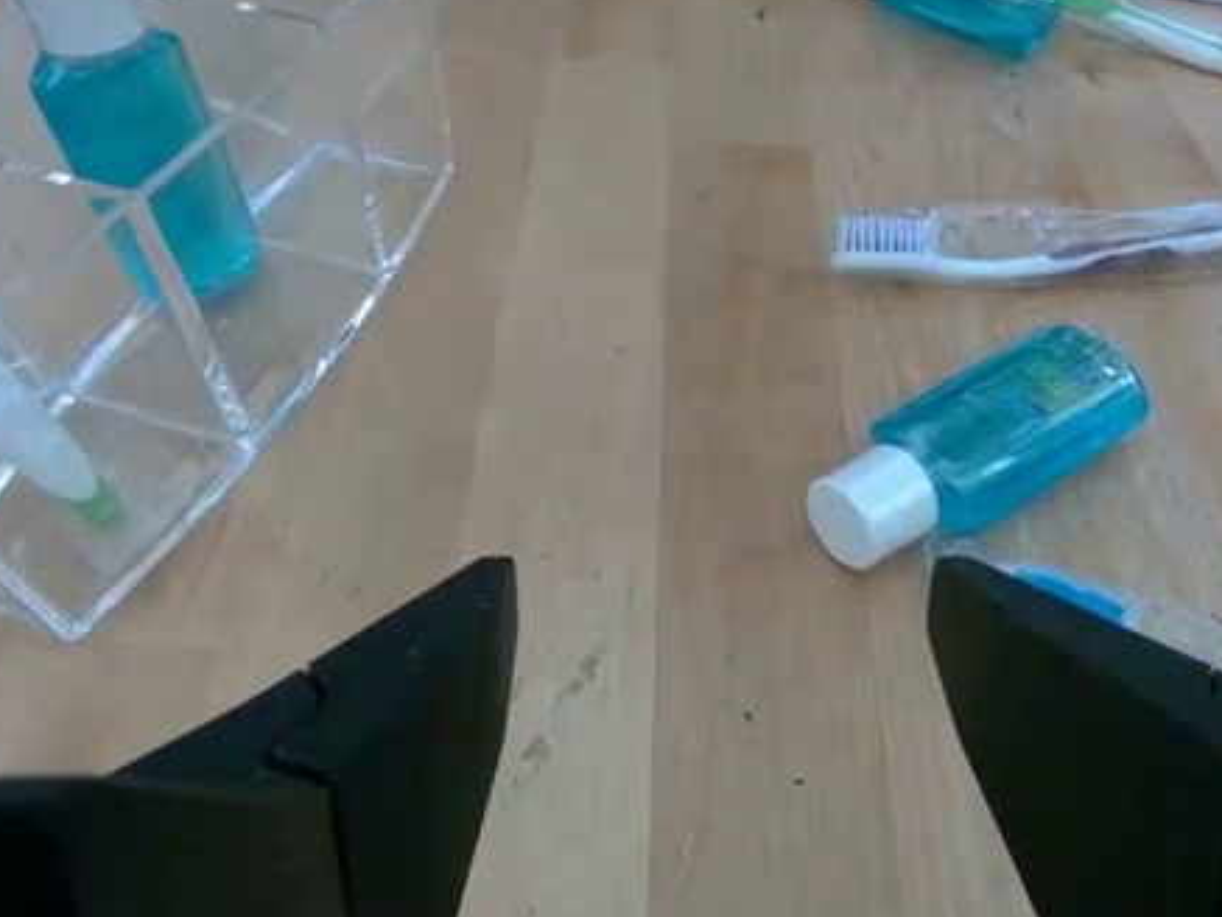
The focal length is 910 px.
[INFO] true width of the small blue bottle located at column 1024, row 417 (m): 0.034
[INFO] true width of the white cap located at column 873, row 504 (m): 0.027
